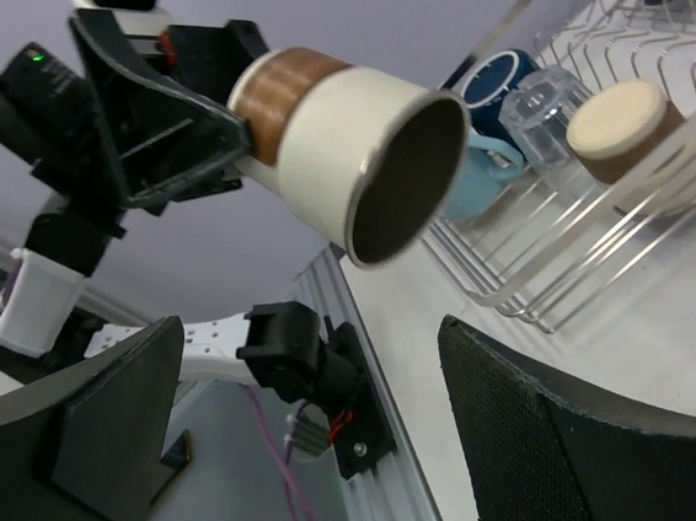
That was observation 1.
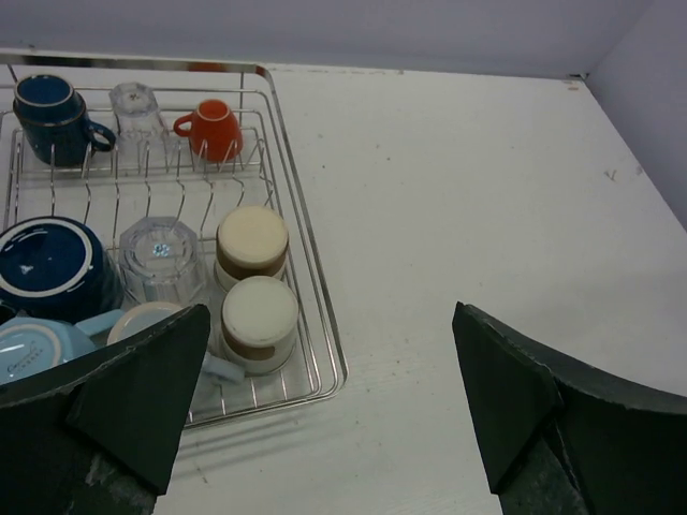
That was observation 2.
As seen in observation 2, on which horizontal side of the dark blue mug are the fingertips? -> right
